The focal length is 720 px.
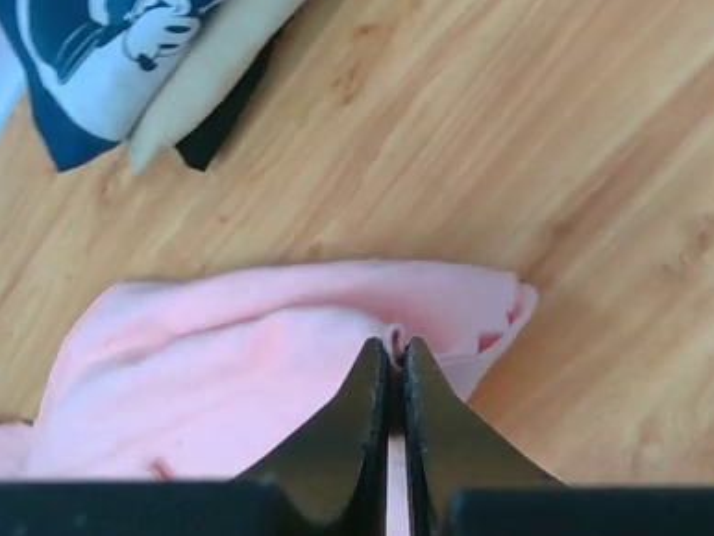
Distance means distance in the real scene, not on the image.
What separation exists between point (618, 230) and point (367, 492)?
31.0 cm

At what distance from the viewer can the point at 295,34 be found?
18.84 inches

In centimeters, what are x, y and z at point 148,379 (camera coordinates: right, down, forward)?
(-14.6, 7.9, 51.8)

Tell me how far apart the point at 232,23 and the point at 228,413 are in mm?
246

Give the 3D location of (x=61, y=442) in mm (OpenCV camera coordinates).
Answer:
(-227, 135, 568)

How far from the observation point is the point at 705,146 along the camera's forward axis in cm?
33.4

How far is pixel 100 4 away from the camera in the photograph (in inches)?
16.46

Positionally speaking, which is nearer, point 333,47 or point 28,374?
point 333,47

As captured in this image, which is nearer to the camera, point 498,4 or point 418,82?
point 498,4

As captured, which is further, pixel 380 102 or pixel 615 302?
pixel 380 102

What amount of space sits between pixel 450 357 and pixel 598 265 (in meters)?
0.090

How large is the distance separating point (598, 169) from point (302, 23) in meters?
0.226

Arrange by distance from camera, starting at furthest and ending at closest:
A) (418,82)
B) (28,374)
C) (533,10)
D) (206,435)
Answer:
1. (28,374)
2. (206,435)
3. (418,82)
4. (533,10)

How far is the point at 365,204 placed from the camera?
1.444 ft

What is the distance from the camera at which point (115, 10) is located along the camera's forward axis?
0.413 metres

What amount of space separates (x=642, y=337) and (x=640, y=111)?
0.113 meters

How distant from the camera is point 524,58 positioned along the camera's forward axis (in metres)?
0.388

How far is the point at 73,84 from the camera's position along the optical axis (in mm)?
435

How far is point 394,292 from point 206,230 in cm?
16.9

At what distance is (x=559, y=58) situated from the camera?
1.237 ft

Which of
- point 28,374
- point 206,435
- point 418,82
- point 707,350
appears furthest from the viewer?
point 28,374

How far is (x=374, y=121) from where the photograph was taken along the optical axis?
44.0cm

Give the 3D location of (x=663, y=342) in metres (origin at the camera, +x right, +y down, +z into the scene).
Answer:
(0.149, 0.037, 0.340)
